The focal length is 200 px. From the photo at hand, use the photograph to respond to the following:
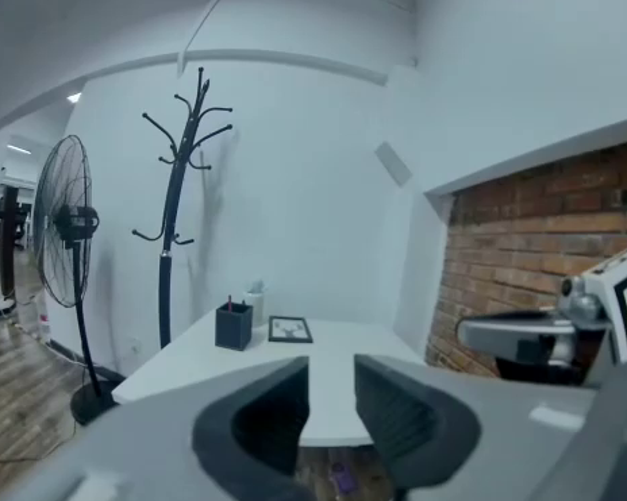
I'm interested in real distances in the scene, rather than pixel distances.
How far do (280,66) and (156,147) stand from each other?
2.814ft

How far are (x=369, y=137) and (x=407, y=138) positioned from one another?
0.223 meters

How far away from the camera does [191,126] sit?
71.1 cm

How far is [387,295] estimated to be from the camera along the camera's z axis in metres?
0.969

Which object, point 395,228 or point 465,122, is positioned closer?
point 465,122

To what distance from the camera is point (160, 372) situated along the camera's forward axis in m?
0.360

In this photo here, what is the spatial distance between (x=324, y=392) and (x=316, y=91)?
53.81 inches

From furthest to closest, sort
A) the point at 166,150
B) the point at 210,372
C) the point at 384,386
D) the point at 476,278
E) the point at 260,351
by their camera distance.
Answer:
the point at 166,150
the point at 476,278
the point at 260,351
the point at 210,372
the point at 384,386

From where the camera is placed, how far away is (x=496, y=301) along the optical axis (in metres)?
0.531

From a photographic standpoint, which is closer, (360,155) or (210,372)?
(210,372)

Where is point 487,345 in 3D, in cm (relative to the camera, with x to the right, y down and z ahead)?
(14.7, 8.1, 13.1)

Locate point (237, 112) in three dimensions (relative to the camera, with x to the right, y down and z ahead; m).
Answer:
(-0.420, -0.749, 0.956)

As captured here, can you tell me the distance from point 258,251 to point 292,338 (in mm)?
473

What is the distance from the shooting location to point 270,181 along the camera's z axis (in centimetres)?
97.6

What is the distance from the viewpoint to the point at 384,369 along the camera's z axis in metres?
0.082

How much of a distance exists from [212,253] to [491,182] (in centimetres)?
126.3

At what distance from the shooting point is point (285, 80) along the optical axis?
3.204ft

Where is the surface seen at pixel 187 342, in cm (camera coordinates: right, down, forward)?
(-37.0, 26.6, 51.3)

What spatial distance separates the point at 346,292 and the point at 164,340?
875 millimetres

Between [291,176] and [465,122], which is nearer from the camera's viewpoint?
[465,122]

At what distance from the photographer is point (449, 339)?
0.715 m

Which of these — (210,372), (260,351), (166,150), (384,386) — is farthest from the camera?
(166,150)

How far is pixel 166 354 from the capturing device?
432mm
